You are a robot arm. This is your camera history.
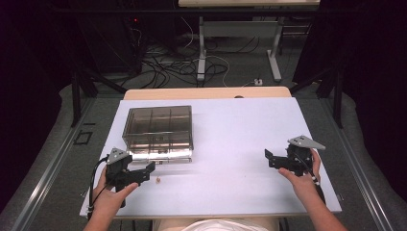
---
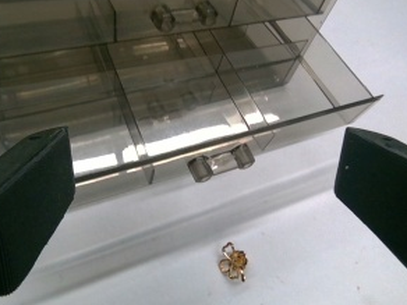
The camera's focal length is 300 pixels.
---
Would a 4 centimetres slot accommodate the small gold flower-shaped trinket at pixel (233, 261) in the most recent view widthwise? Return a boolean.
true

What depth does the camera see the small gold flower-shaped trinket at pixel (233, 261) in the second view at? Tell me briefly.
Roughly 17.1 centimetres from the viewpoint.

